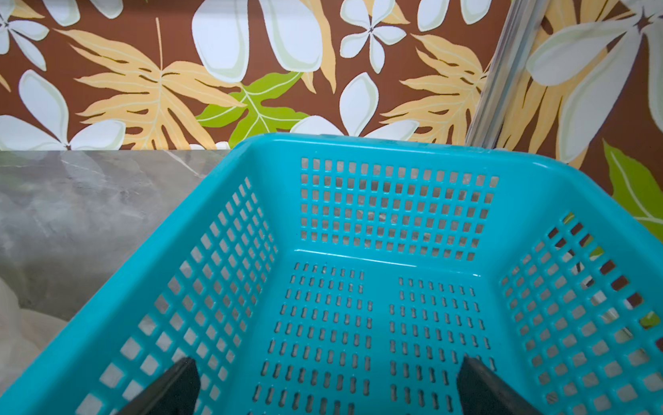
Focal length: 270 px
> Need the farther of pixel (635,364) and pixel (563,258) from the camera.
Pixel (563,258)
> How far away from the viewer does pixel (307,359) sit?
19 centimeters
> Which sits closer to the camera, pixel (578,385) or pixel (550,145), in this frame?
Pixel (578,385)
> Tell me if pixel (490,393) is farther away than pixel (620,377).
No
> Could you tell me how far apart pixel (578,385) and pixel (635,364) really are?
3 centimeters
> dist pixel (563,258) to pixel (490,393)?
16 centimeters
